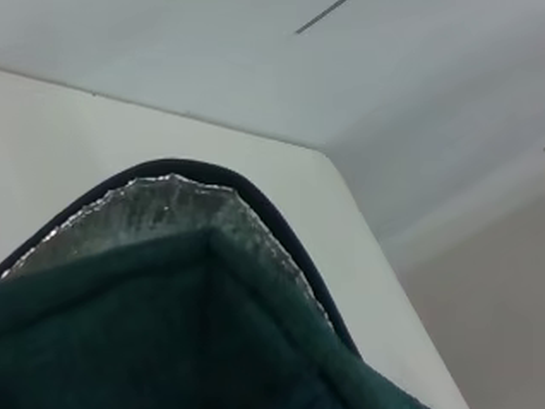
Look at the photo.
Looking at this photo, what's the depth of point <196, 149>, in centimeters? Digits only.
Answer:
70.4
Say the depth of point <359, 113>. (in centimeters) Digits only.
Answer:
86.9
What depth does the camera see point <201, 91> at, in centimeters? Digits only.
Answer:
68.7
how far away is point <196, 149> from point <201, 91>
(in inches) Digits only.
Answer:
1.6
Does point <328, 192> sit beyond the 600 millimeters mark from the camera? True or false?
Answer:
true
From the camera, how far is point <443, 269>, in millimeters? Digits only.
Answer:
1541
